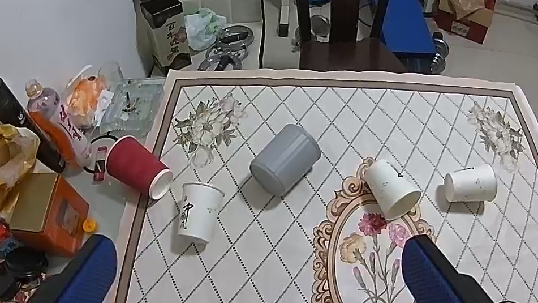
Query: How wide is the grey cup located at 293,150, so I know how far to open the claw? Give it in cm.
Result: ~8.0cm
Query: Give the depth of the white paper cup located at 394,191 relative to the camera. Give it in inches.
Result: ~20.6in
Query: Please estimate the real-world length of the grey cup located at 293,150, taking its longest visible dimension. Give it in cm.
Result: ~11.7cm
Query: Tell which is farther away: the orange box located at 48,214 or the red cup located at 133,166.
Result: The red cup
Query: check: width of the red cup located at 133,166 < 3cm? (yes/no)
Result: No
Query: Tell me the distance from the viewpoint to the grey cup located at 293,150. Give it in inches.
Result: ~22.6in
